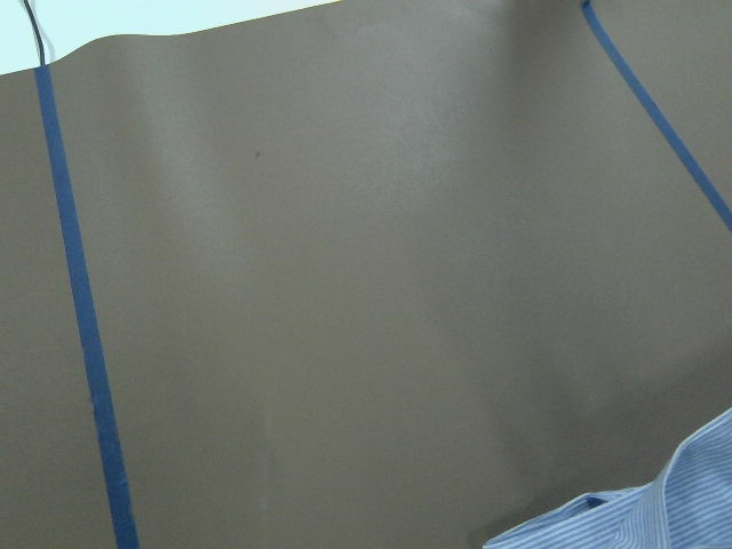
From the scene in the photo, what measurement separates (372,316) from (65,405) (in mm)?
169

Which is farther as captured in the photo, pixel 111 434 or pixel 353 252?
pixel 353 252

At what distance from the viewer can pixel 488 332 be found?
12.10 inches

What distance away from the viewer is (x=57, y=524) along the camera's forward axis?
256 millimetres

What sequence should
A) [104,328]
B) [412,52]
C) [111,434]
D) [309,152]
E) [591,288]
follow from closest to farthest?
[111,434]
[104,328]
[591,288]
[309,152]
[412,52]

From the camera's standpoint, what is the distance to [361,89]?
0.37 metres

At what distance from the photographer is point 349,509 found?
0.873 ft

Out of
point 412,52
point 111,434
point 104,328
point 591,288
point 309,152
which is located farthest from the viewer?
point 412,52

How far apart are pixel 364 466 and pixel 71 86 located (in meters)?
0.31

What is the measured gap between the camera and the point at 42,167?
0.33m

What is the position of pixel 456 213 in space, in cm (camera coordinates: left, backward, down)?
(-5.7, -33.7, -4.1)

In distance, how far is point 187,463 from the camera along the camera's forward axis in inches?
10.62

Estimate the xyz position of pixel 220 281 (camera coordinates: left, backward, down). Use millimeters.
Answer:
(85, -308, 2)

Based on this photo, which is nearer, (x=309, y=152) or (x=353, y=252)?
(x=353, y=252)

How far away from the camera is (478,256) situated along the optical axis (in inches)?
12.82

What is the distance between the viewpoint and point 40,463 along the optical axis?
0.872 ft

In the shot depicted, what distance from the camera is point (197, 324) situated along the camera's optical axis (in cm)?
29.8

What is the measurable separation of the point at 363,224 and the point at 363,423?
0.394 ft

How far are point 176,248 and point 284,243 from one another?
0.06 m

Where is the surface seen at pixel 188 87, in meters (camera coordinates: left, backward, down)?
(0.121, -0.362, -0.129)

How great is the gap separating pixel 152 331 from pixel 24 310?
73 millimetres

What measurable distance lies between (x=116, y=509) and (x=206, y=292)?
11.9 centimetres

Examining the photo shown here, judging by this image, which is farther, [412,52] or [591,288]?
[412,52]
